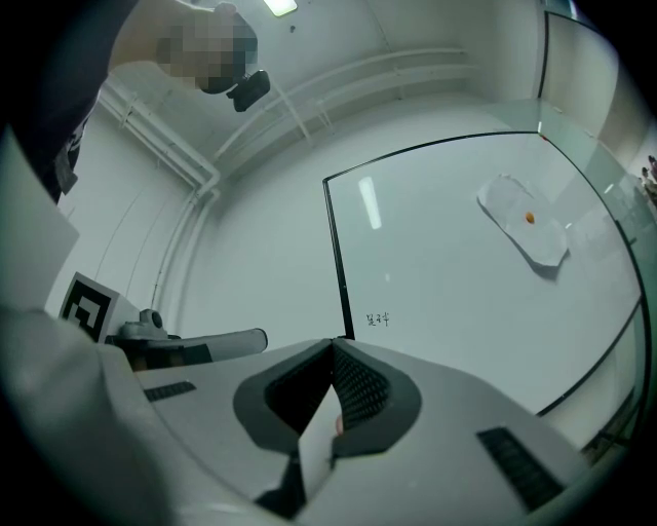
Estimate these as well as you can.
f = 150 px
### Camera-to-spot at pixel (235, 280) range? (Unit: centimetres)
112.4 cm.

### Which of the two, the spot at pixel (293, 132) or the spot at pixel (277, 280), is further from the camera?
The spot at pixel (293, 132).

### What's the spatial distance between the spot at pixel (433, 269) and the spot at pixel (315, 186)? (Unit: centimetres)
113.5 cm.

### Which is closer to the camera if you compare the spot at pixel (333, 151) and the spot at pixel (433, 269)?
The spot at pixel (433, 269).

### Find the depth of the spot at pixel (315, 186). (Unit: centimetres)
118.0 cm.

### At what distance from the camera does the spot at pixel (345, 317) appear? (Unit: centimetres)
35.6 cm.

### how far is the spot at pixel (333, 151) from the spot at pixel (235, 280) in real life
(Unit: centimetres)
148.2 cm.

